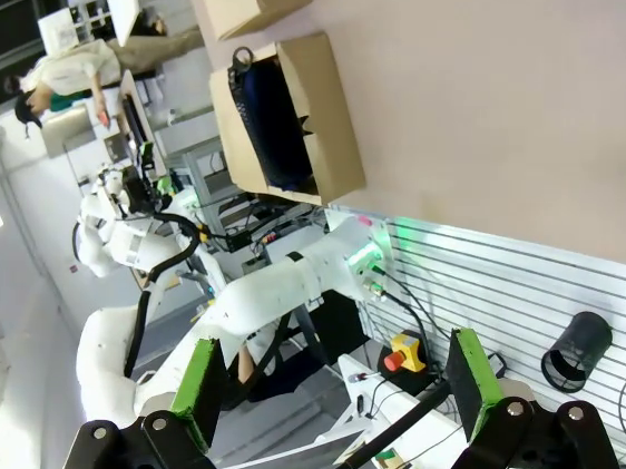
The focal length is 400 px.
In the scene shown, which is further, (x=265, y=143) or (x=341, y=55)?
(x=265, y=143)

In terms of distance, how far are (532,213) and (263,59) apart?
0.417 m

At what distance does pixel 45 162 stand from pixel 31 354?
3.524 m

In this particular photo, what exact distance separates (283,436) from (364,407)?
297.7cm

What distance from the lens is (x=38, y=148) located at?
514.3 cm

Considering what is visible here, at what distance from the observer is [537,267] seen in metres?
0.571

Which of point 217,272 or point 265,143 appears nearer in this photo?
point 265,143

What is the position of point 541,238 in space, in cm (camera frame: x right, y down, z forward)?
(24.6, 0.4, 39.1)

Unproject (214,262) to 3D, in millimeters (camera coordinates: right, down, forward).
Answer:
(-602, 169, 2435)

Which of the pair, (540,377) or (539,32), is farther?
(540,377)

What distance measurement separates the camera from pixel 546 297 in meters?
0.575

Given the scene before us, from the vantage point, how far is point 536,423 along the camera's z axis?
3.47 inches

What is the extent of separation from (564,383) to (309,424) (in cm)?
363.9

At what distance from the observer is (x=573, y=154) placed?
0.320 m

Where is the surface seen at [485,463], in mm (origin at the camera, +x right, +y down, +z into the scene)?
(39, 52, 77)

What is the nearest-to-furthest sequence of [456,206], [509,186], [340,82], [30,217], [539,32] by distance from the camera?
[539,32] → [509,186] → [456,206] → [340,82] → [30,217]

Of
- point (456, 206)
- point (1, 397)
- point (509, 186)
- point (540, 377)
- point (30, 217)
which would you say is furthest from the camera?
point (30, 217)

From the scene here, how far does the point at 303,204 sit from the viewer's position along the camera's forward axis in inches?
103.04

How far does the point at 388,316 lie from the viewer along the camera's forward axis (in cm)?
102.0

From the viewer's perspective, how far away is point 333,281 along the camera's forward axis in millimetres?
885

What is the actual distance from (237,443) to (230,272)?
2042 mm

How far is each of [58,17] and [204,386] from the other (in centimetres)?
565.0

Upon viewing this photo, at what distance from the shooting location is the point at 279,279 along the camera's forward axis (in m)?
0.821
